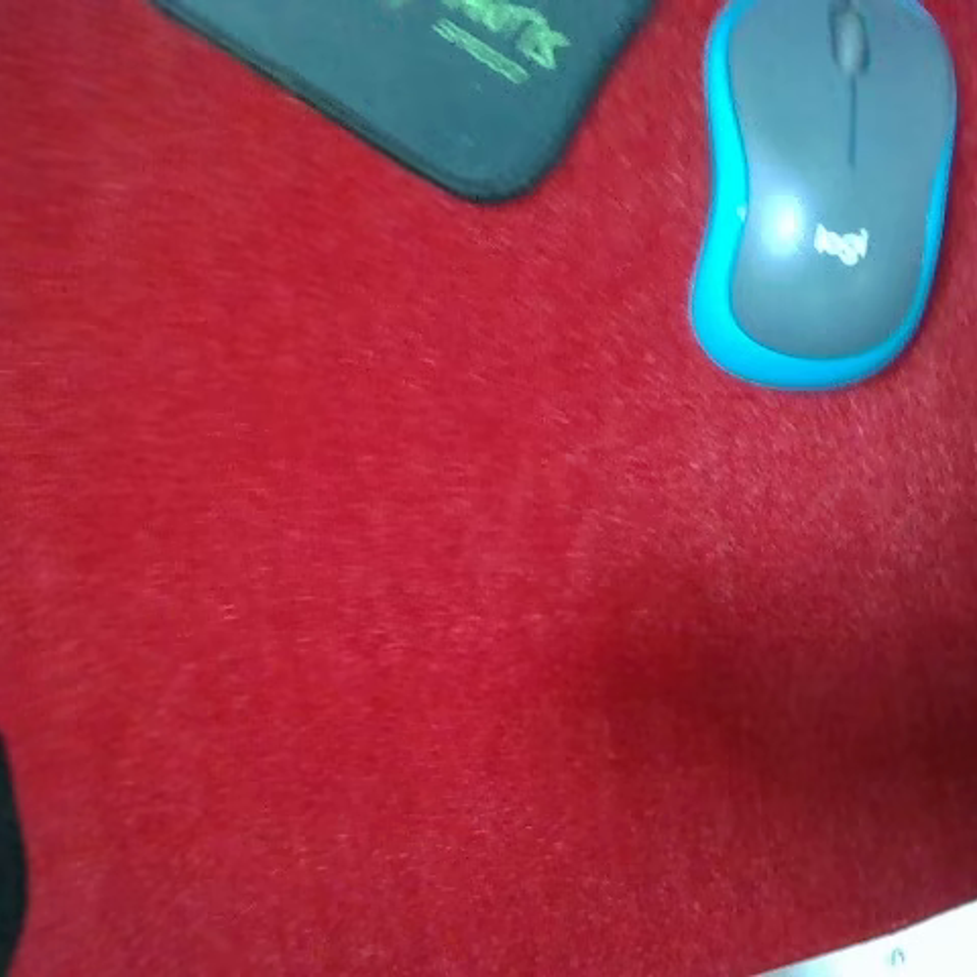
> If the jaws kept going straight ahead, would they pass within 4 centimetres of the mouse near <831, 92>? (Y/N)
N
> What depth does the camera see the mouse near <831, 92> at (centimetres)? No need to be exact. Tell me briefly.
27 centimetres, roughly.
